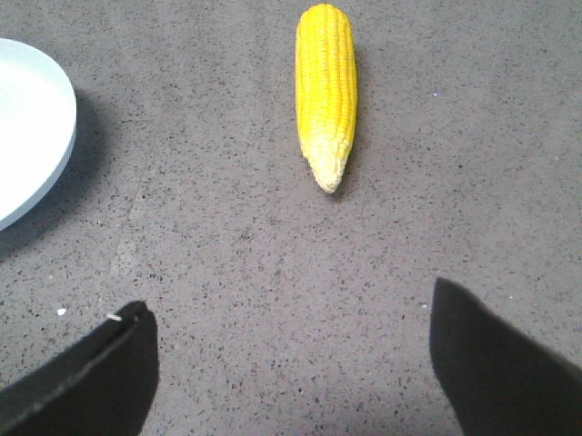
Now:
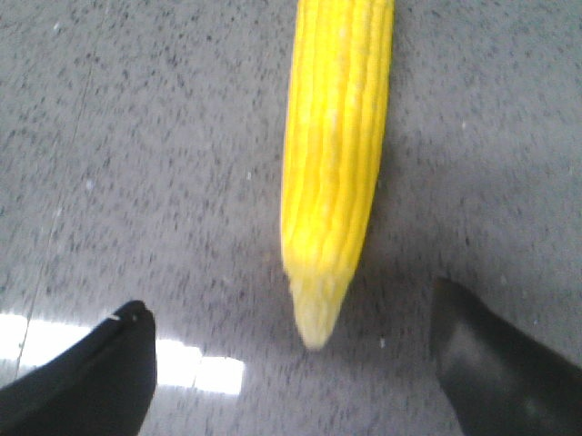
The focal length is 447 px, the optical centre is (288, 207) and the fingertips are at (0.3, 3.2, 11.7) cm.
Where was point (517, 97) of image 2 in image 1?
[443, 79]
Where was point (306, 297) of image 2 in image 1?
[319, 155]
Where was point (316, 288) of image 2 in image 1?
[325, 147]
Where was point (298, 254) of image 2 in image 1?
[311, 132]
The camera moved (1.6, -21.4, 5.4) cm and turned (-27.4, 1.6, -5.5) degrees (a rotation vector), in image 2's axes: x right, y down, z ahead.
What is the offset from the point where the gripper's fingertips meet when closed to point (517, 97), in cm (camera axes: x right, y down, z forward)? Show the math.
In image 1: (443, 79)
Lens distortion: small
Without the rotation = (443, 79) rotated by (27.4, -1.6, 5.5) degrees = (501, -188)
Shift in y = -188 - 97 = -285 px
Pixels from centre = -188 - 207 = -395 px
Depth = (focal length * move down - pixels from centre * move ahead) / shift = (447 * (-21.4) - (-395) * 5.4) / (-285) = (-9565.8 - (-2133)) / (-285) = -7432.8 / (-285) = 26.1 cm
Right of the camera = (x - centre x) * depth / focal length = (517 - 288) * 26.1 / 447 = 13.4 cm
Down from the camera = (y - centre y) * depth / focal length = (97 - 207) * 26.1 / 447 = -6.4 cm
From the fingertips = (right, down, depth) - fingertips = (13.4, -6.4, 26.1) - (0.3, 3.2, 11.7) = (13.1, -9.6, 14.4) cm
If I closed now, would that point be between the fingertips? no
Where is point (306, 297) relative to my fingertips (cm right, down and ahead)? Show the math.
In image 1: (319, 155)
Lens distortion: small
Without the rotation = (319, 155) rotated by (27.4, -1.6, 5.5) degrees = (329, -91)
Shift in y = -91 - 297 = -388 px
Pixels from centre = -91 - 207 = -298 px
Depth = (focal length * move down - pixels from centre * move ahead) / shift = (447 * (-21.4) - (-298) * 5.4) / (-388) = (-9565.8 - (-1609.2)) / (-388) = -7956.6 / (-388) = 20.5 cm
Right of the camera = (x - centre x) * depth / focal length = (306 - 288) * 20.5 / 447 = 0.8 cm
Down from the camera = (y - centre y) * depth / focal length = (297 - 207) * 20.5 / 447 = 4.1 cm
From the fingertips = (right, down, depth) - fingertips = (0.8, 4.1, 20.5) - (0.3, 3.2, 11.7) = (0.5, 0.9, 8.8) cm
If I closed now, would that point be between the fingertips? no
